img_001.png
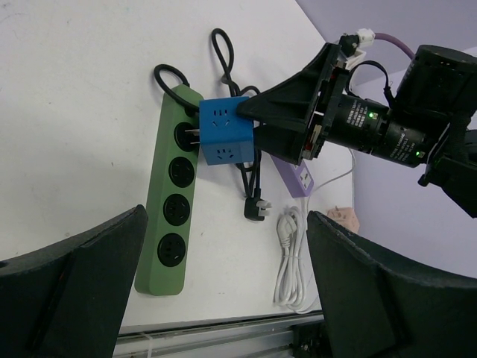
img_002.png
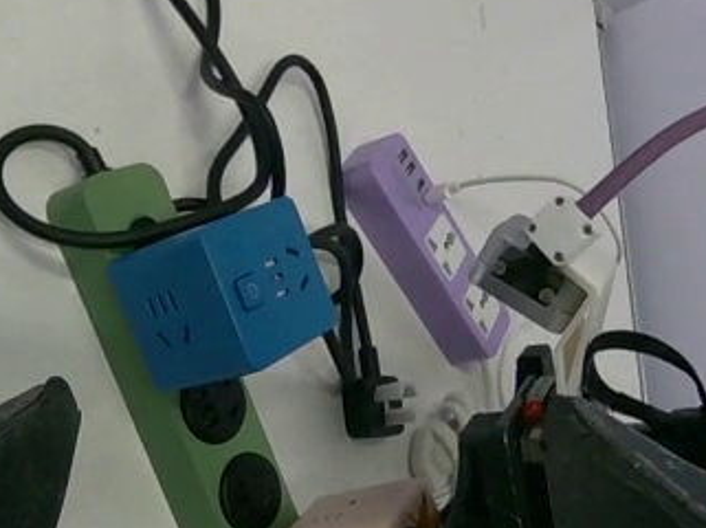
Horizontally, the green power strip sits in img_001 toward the left.
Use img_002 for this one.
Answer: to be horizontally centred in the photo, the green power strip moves right.
